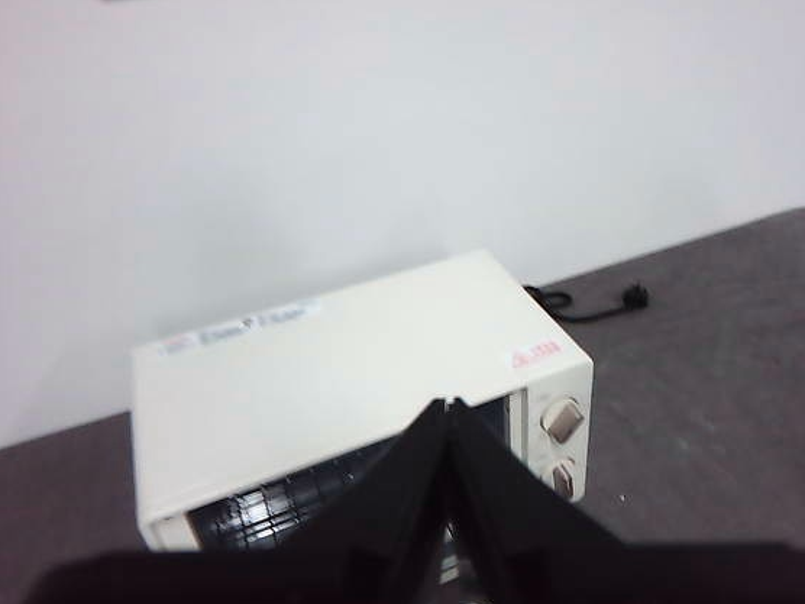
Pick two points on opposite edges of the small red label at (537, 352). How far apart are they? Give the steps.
True span ~ 4.6 cm
Edges: (509, 362), (559, 346)
Span in pixels = sqrt((559 - 509)**2 + (362 - 346)**2) = 52 px
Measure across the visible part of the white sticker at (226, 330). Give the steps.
True span ~ 14.8 cm
Edges: (159, 350), (319, 304)
Span in pixels = sqrt((319 - 159)**2 + (350 - 304)**2) = 166 px
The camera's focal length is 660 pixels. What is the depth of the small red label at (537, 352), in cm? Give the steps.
Depth = focal length * true span / span in pixels = 660 * 4.6 / 52 = 58.4 cm
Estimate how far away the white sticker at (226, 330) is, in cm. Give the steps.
Depth = focal length * true span / span in pixels = 660 * 14.8 / 166 = 58.8 cm
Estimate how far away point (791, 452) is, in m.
0.71
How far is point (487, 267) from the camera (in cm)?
67.1
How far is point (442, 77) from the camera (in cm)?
78.5
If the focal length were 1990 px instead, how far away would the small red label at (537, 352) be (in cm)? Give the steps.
Depth = focal length * true span / span in pixels = 1990 * 4.6 / 52 = 176.0 cm
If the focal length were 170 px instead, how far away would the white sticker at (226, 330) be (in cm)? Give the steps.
Depth = focal length * true span / span in pixels = 170 * 14.8 / 166 = 15.2 cm
